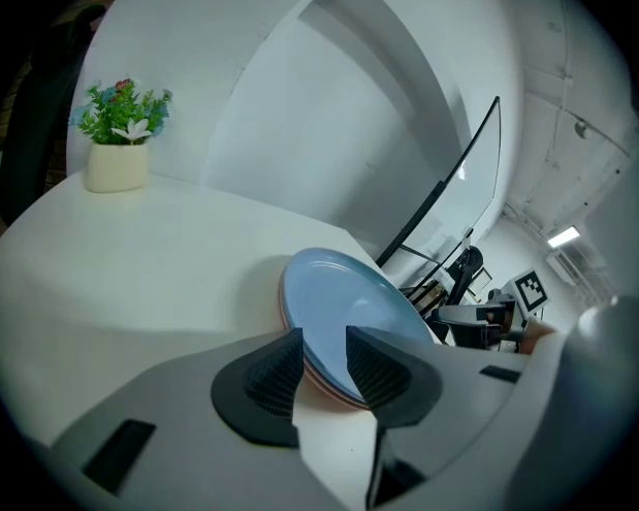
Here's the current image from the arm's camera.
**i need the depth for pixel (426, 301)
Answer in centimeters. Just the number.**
218

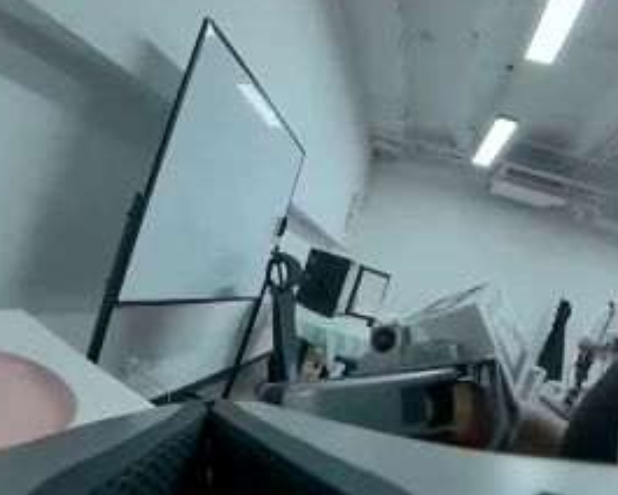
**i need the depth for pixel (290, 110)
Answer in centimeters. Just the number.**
218

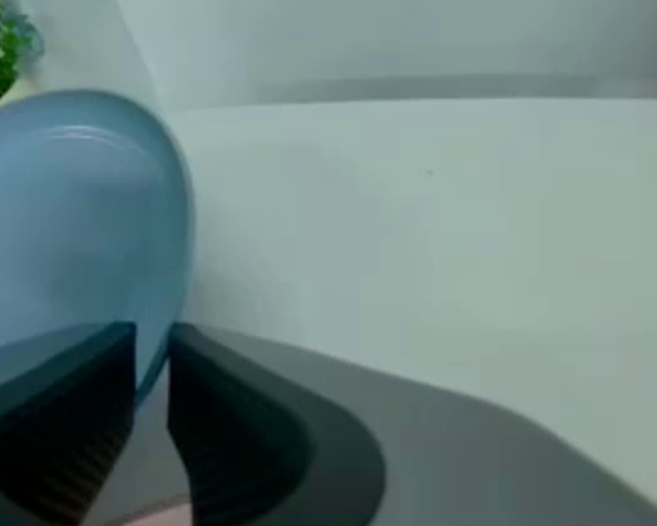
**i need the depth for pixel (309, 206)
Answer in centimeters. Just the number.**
24

